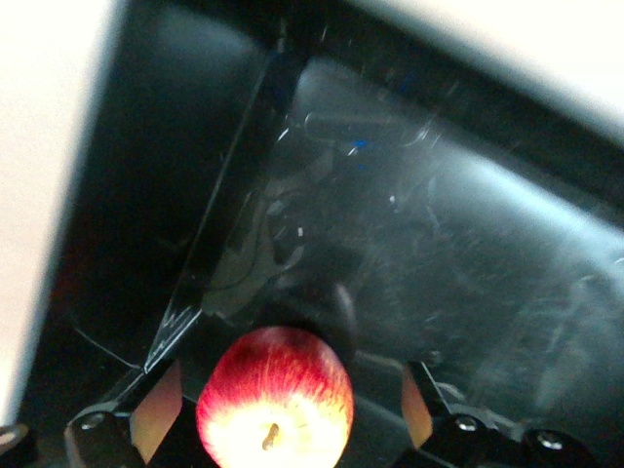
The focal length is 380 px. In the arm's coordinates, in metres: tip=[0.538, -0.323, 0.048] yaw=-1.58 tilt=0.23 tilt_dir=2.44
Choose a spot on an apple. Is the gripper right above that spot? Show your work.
Apple: pixel (276, 400)
Spot straight below the gripper: (291, 381)
Offset right in the picture ≈ -0.005 m
Offset up in the picture ≈ -0.003 m
Picture right, in the arm's axes = (cos(yaw), sin(yaw)) = (cos(-1.58), sin(-1.58)) = (-0.009, -1.000)
Picture up, in the arm's axes = (-sin(yaw), cos(yaw)) = (1.000, -0.009)
Move = offset right × picture right + offset up × picture up = -0.005 × (-0.009, -1.000) + (-0.003) × (1.000, -0.009) = (-0.003, 0.005) m
Goal = tip + move = (0.538, -0.323) + (-0.003, 0.005) = (0.535, -0.318) m
Distance to move = √((-0.003)² + 0.005²) = 0.006 m
Lined up (within 0.02 m)? 0.006 < 0.02, so yes
